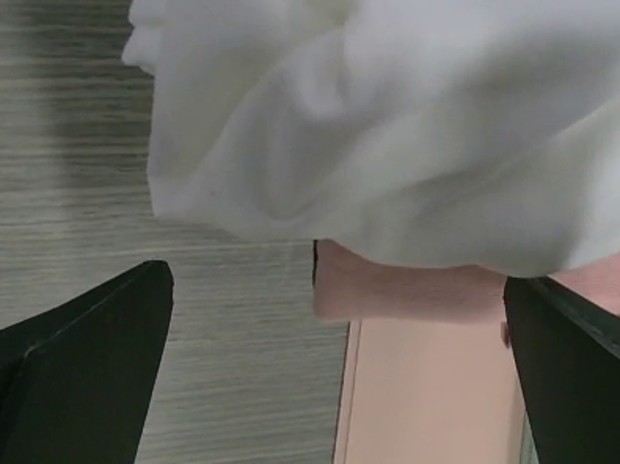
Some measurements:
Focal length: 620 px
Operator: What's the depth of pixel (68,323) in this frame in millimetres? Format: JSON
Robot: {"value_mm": 103}
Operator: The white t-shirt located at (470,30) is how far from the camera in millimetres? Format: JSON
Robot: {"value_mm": 85}
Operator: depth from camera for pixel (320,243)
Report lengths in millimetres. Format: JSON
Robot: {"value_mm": 153}
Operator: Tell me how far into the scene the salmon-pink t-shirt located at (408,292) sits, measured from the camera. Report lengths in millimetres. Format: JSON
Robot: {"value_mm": 155}
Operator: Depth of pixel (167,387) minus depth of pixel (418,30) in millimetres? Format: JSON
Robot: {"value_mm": 132}
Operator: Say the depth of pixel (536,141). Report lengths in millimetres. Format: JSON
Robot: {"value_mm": 96}
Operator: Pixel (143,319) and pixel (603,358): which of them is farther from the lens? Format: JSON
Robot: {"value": "pixel (143,319)"}
